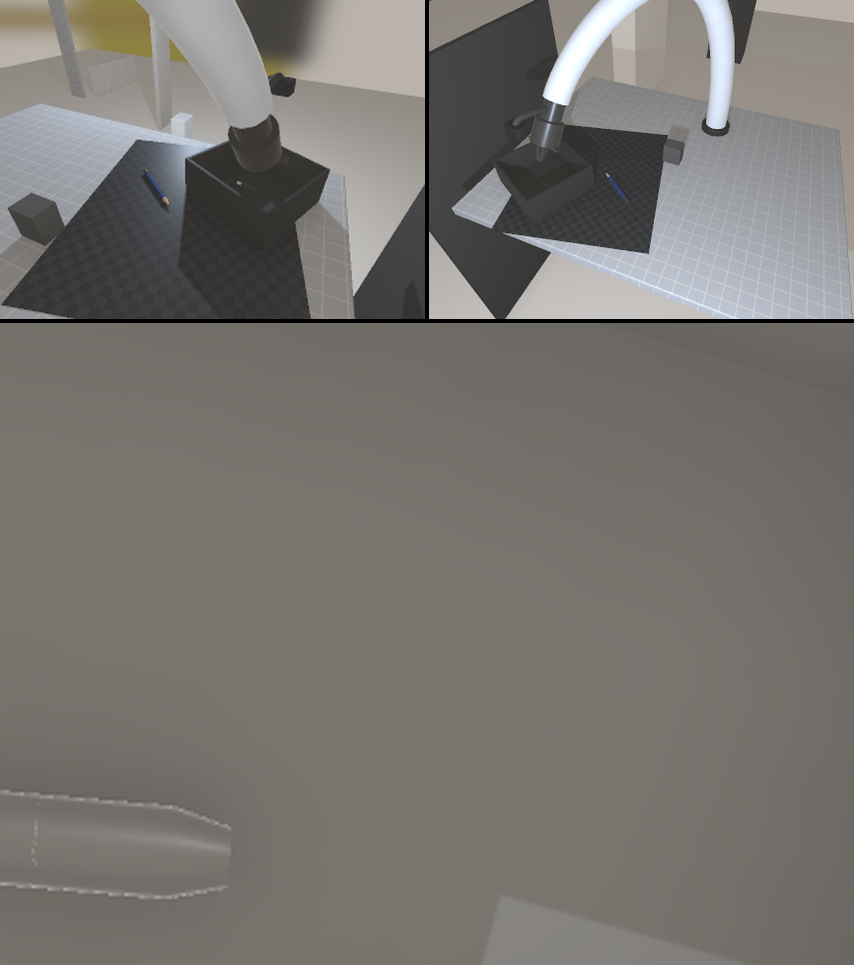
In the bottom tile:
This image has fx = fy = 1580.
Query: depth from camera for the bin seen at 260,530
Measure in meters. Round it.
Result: 0.19 m
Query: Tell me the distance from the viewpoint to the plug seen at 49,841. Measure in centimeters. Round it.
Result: 18 cm
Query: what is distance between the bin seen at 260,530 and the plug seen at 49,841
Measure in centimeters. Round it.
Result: 5 cm
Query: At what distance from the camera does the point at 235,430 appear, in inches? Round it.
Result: 8 in
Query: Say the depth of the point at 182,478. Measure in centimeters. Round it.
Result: 19 cm
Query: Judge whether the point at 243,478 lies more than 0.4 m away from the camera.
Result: no
